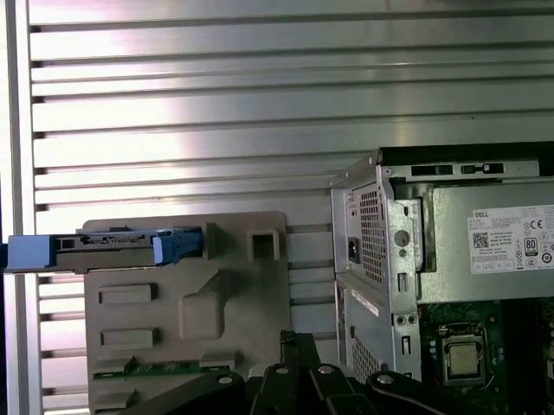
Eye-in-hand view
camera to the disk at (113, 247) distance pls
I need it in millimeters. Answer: 219 millimeters
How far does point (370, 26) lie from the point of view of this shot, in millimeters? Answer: 388 millimeters
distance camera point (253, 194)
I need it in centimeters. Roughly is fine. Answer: 38 centimeters
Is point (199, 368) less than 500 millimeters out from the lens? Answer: yep
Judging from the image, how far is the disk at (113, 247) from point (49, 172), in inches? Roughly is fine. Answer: 9 inches
